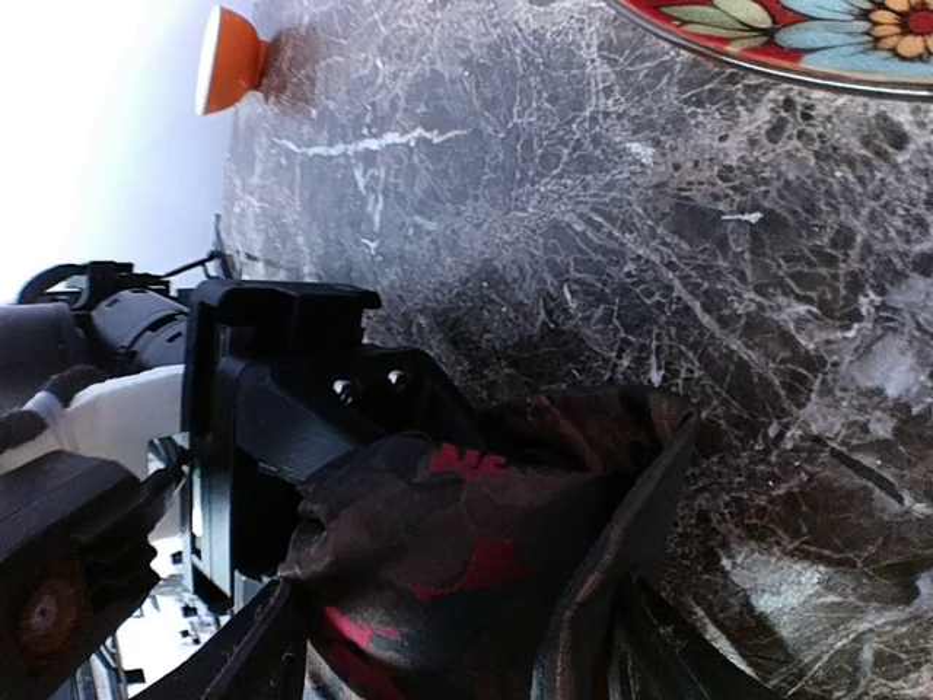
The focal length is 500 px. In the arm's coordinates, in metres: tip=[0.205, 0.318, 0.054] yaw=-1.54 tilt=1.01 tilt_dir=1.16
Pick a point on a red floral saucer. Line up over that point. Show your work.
Red floral saucer: at (840, 57)
Going straight down, the gripper lands at: (598, 543)
Gap right in the picture ~ 0.063 m
Gap up in the picture ~ 0.097 m
Picture right, in the arm's axes = (cos(yaw), sin(yaw)) = (cos(-1.54), sin(-1.54)) = (0.031, -1.000)
Picture up, in the arm's axes = (-sin(yaw), cos(yaw)) = (1.000, 0.031)
Move = gap right * picture right + gap up * picture up = 0.063 * (0.031, -1.000) + 0.097 * (1.000, 0.031) = (0.099, -0.060) m
New position = tip + move = (0.205, 0.318) + (0.099, -0.060) = (0.304, 0.258) m
Length of the move = sqrt(0.099**2 + (-0.060)**2) = 0.116 m
Lined up already (within 0.02 m)? 0.116 >= 0.02, so no
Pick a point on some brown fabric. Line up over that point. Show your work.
Brown fabric: at (435, 554)
Going straight down, the gripper lands at: (598, 543)
Gap right in the picture ~ 0.008 m, ignoring height (the point only appears left of the landing spot because of the viewpoint)
Gap up in the picture ~ 0.019 m, ignoring height (the point only appears below the landing spot because of the viewpoint)
Picture right, in the arm's axes = (cos(yaw), sin(yaw)) = (cos(-1.54), sin(-1.54)) = (0.031, -1.000)
Picture up, in the arm's axes = (-sin(yaw), cos(yaw)) = (1.000, 0.031)
Move = gap right * picture right + gap up * picture up = 0.008 * (0.031, -1.000) + 0.019 * (1.000, 0.031) = (0.019, -0.007) m
New position = tip + move = (0.205, 0.318) + (0.019, -0.007) = (0.224, 0.311) m
Length of the move = sqrt(0.019**2 + (-0.007)**2) = 0.02025 m
Lined up already (within 0.02 m)? 0.02025 >= 0.02, so no
